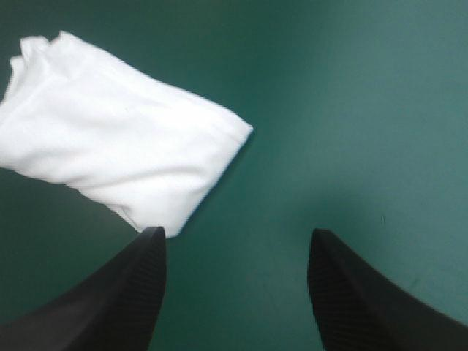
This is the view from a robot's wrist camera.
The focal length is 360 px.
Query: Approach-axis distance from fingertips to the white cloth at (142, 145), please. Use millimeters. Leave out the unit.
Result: 202
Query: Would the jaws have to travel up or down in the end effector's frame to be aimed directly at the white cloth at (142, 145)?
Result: down
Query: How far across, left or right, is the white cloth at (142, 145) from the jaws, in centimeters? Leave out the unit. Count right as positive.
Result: -8.3
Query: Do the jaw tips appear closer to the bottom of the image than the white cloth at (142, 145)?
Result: yes
